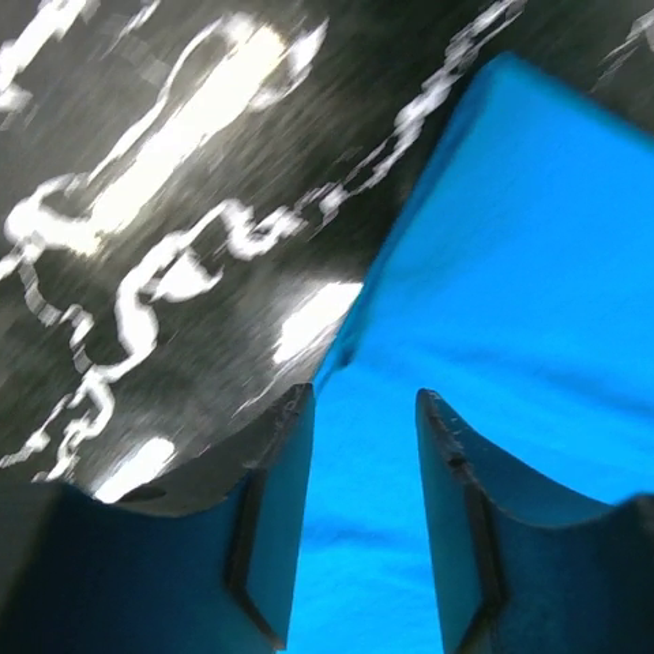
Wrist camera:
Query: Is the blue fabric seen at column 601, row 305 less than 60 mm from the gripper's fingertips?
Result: no
